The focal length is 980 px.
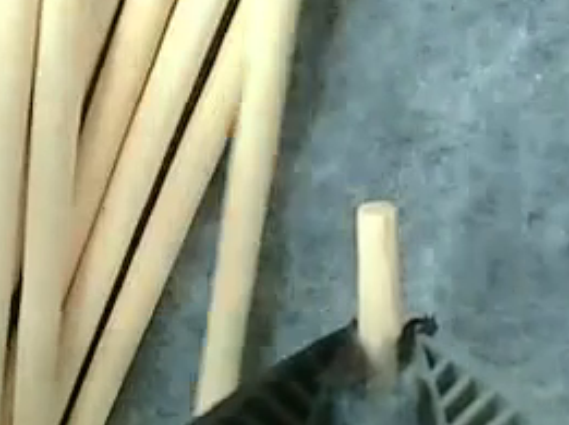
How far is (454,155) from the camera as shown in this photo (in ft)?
0.460

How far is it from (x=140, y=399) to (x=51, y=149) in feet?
0.166

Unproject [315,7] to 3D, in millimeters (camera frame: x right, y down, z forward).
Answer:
(4, -27, 132)

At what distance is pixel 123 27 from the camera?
0.441ft

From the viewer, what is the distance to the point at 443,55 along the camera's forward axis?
5.22 inches

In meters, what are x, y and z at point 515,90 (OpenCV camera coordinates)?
(0.032, -0.017, 0.134)

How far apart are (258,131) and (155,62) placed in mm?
17

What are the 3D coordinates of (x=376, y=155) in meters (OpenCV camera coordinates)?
(0.013, -0.008, 0.142)

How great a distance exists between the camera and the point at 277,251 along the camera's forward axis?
0.152 metres

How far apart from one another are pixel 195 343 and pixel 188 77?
47 millimetres

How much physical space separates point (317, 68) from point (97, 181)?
36 millimetres

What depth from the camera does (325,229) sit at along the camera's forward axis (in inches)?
5.86

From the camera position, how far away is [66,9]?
13.0 cm

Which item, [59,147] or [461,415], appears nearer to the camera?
[461,415]

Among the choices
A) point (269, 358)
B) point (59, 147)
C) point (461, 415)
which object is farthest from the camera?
point (269, 358)

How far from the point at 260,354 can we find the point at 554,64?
0.067 meters

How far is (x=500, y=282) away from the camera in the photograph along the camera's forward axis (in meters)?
0.150

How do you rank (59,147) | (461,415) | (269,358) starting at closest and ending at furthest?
(461,415) → (59,147) → (269,358)

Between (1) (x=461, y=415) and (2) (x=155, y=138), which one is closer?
(1) (x=461, y=415)

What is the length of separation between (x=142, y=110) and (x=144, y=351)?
0.045 metres

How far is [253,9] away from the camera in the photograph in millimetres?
129

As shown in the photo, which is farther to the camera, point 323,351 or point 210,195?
point 210,195

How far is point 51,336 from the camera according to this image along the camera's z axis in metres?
0.157
